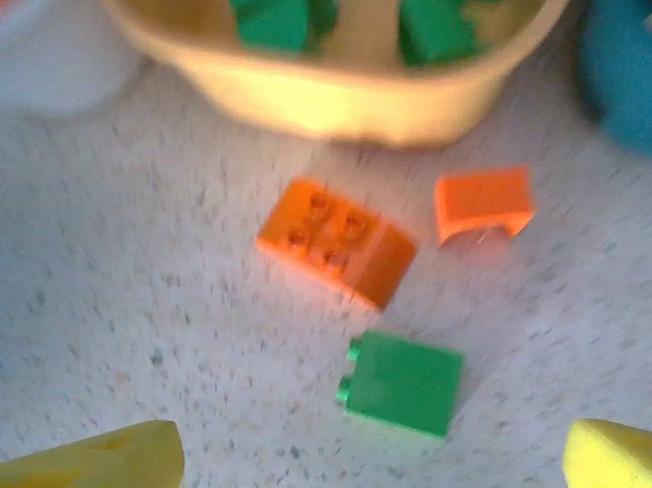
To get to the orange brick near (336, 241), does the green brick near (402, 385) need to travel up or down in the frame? Up
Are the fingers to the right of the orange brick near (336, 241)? Yes
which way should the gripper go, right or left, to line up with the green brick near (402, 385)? Right
